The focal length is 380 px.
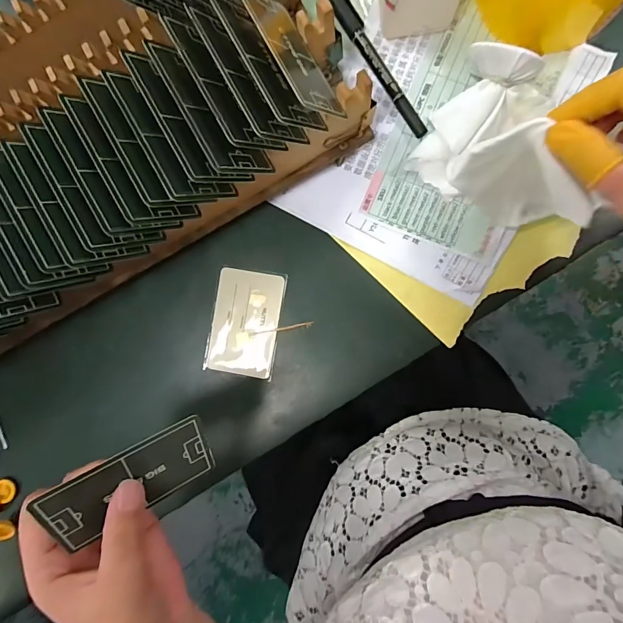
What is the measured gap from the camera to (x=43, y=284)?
22.4 cm

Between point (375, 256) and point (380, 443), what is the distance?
8.34 inches

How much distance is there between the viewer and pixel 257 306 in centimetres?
31.7

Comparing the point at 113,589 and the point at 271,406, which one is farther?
the point at 271,406

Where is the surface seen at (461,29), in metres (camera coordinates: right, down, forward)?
(0.115, -0.217, 0.297)

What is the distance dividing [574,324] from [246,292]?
0.978 meters

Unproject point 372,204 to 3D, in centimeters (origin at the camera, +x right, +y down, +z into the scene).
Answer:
(4.8, -8.5, 30.7)

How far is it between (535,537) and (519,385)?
949 millimetres

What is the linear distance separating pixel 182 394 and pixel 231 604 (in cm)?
108.7

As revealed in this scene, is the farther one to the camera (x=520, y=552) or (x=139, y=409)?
(x=139, y=409)

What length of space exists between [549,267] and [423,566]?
23.3cm

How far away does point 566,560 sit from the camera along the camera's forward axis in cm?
20.2

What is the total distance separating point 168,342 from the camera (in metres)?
0.318

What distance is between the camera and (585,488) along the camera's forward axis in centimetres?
36.8

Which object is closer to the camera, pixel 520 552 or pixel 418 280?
pixel 520 552

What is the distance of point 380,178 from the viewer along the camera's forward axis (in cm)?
30.6

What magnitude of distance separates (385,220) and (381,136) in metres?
0.066

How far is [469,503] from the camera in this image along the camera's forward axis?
0.350 m

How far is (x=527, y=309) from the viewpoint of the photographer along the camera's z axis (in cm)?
101.5

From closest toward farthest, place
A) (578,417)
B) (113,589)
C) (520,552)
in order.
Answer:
(113,589)
(520,552)
(578,417)

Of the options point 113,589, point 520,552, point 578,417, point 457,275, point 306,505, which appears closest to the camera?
point 113,589

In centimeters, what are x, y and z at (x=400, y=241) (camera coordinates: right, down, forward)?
(7.1, -5.6, 30.4)

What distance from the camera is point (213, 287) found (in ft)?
1.045
